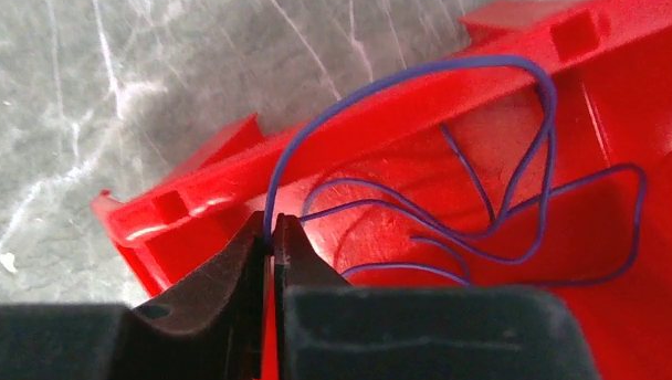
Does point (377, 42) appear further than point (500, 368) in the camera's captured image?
Yes

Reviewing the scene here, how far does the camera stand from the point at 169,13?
0.545 ft

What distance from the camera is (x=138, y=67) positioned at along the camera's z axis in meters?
0.174

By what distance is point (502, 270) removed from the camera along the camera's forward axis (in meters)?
0.195

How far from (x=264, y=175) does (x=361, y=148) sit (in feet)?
0.072

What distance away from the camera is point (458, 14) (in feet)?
0.534

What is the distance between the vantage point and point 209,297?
8.2 centimetres

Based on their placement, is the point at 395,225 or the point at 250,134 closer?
the point at 250,134

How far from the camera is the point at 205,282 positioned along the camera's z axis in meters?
0.089

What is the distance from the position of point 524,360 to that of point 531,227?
166 millimetres

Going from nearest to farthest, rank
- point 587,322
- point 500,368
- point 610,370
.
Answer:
1. point 500,368
2. point 610,370
3. point 587,322

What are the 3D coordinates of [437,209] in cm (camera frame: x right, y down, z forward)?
(3.8, 0.7, 18.7)

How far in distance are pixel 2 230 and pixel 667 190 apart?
252mm

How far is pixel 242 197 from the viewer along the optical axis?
10.6 centimetres

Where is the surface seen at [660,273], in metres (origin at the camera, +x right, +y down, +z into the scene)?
(0.108, 0.028, 0.171)

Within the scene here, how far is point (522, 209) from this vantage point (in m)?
0.186

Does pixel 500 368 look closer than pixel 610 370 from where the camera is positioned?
Yes

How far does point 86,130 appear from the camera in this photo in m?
0.184

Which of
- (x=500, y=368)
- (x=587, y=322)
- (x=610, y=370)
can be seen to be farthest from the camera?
(x=587, y=322)

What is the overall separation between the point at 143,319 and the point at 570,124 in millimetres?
172

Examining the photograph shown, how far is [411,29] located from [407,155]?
0.045 meters

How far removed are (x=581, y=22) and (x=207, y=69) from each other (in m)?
0.125

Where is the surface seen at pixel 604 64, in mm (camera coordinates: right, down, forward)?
(82, -39, 153)
